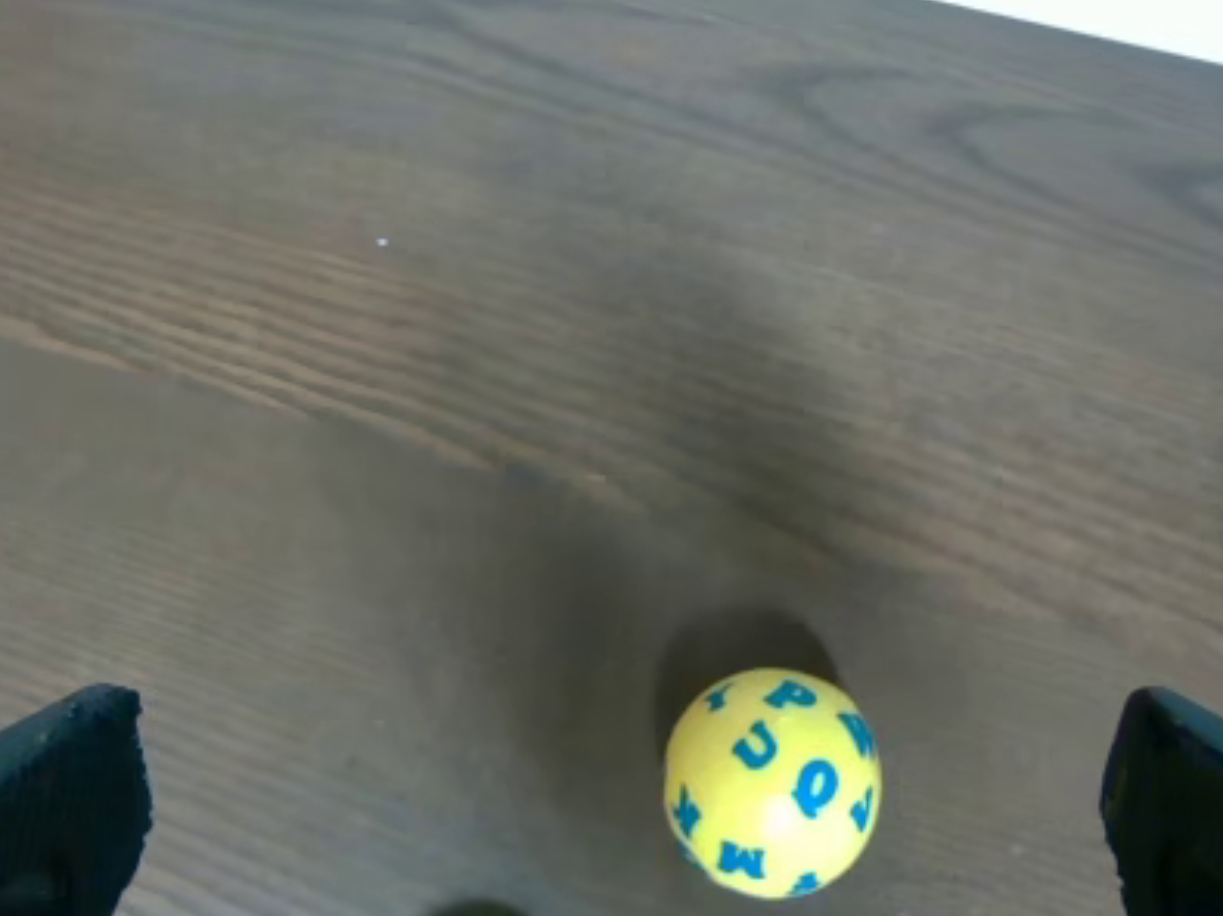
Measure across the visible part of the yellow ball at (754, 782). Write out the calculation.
Real size ≈ 6.2 cm
Edge pixels: (665, 782), (880, 782)
Size in pixels = 880 − 665 = 215 px
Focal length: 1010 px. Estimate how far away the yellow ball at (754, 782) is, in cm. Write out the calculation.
Distance = focal length × real size ÷ size in pixels = 1010 × 6.2 ÷ 215 = 29.1 cm
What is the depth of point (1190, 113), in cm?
52.1
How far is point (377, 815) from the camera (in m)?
0.329
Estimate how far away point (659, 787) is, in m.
0.338
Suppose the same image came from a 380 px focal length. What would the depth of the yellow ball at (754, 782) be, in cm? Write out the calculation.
Distance = focal length × real size ÷ size in pixels = 380 × 6.2 ÷ 215 = 11.0 cm
